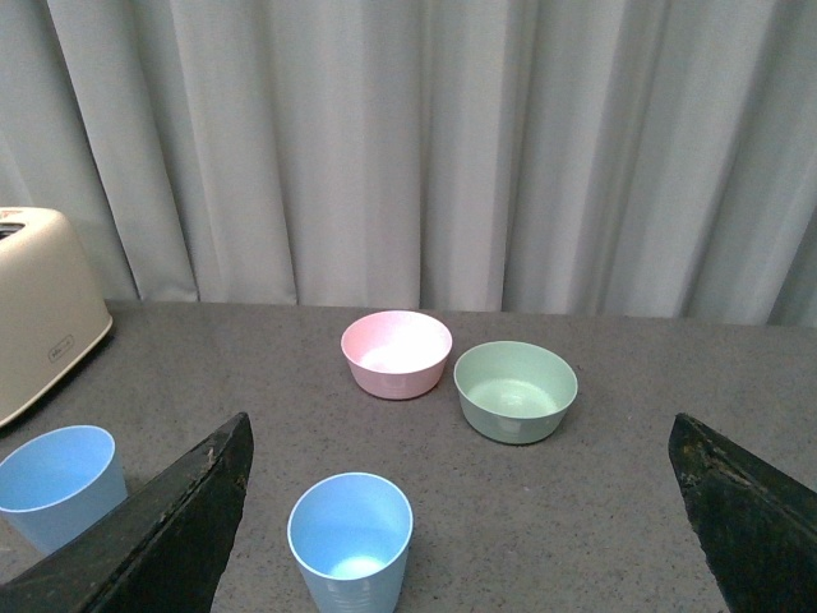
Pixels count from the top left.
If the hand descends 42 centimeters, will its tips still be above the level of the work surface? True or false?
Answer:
False.
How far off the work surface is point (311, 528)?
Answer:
5.4 centimeters.
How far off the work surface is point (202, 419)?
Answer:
0.0 centimeters.
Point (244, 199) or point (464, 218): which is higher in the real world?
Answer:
Point (244, 199).
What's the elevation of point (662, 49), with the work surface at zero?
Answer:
32.3 centimeters.
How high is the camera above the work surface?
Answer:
34.8 centimeters.
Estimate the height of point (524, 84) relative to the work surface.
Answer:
28.7 centimeters.
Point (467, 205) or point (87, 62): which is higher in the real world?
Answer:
Point (87, 62).
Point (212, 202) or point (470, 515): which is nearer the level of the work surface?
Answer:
Point (470, 515).
